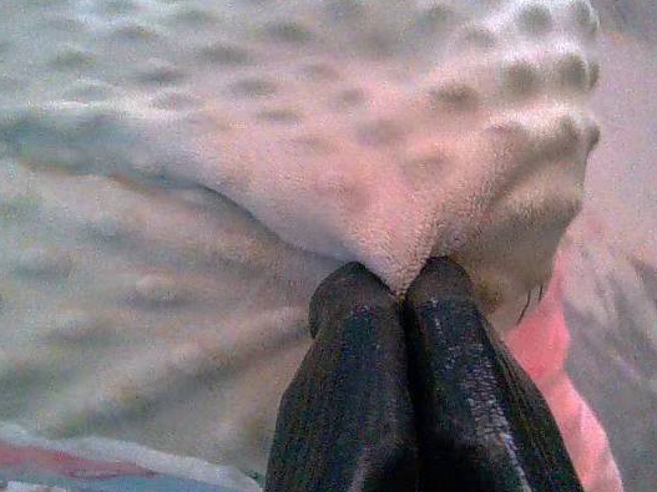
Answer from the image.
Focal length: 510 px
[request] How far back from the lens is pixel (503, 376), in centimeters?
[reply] 6.1 centimeters
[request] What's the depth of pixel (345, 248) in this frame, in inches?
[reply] 3.7 inches
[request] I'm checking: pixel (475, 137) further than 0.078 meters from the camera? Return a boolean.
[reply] True
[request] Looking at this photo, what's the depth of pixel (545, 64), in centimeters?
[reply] 12.6 centimeters
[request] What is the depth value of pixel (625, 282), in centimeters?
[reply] 52.3 centimeters
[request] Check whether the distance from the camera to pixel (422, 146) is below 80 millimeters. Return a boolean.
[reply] False
